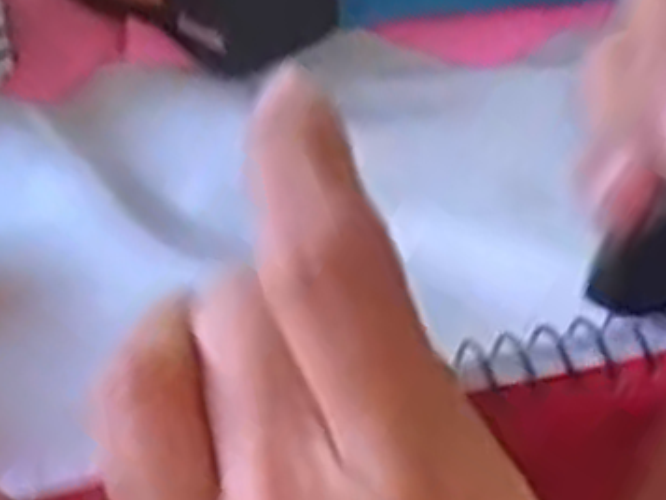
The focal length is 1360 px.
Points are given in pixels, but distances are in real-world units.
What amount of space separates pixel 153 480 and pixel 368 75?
0.556 metres

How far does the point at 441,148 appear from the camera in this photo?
2.134 ft

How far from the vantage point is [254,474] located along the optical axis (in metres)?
0.189

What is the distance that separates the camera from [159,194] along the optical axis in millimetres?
656

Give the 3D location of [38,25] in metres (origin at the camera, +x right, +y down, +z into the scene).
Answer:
(-0.177, -0.136, 0.833)

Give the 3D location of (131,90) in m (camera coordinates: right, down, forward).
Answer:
(-0.106, -0.084, 0.727)

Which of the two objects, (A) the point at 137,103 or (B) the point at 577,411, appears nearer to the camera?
(B) the point at 577,411

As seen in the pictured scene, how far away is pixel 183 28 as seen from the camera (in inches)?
29.18

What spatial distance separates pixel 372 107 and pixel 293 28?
68 mm

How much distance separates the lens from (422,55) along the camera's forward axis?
733mm

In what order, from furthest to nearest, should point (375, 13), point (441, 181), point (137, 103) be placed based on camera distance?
point (375, 13) → point (137, 103) → point (441, 181)

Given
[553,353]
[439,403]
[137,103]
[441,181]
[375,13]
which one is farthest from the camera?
[375,13]

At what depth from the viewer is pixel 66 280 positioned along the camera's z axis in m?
0.625

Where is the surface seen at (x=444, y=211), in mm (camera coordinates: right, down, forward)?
(51, -17, 617)

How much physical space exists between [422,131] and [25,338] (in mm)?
212

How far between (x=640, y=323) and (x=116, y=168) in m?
0.489

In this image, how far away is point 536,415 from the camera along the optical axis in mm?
213

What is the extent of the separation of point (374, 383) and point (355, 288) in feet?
0.042

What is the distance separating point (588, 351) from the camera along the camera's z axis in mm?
214

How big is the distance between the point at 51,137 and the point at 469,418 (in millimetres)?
548

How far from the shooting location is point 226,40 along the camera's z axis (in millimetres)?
725

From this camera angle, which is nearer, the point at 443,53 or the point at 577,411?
the point at 577,411

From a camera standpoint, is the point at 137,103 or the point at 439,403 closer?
the point at 439,403
